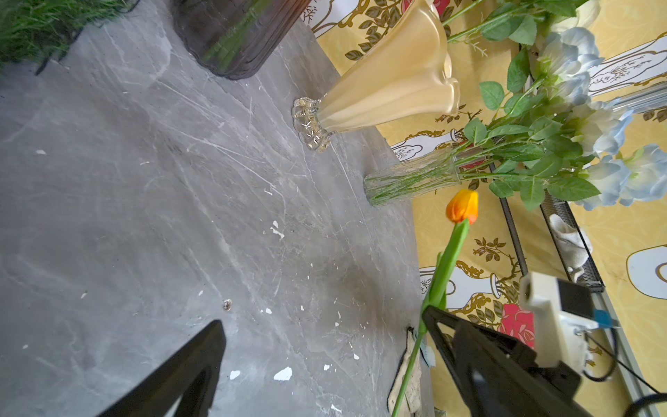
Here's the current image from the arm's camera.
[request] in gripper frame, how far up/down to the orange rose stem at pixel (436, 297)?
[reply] down by 111 mm
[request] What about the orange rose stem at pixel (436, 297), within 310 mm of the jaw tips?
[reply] yes
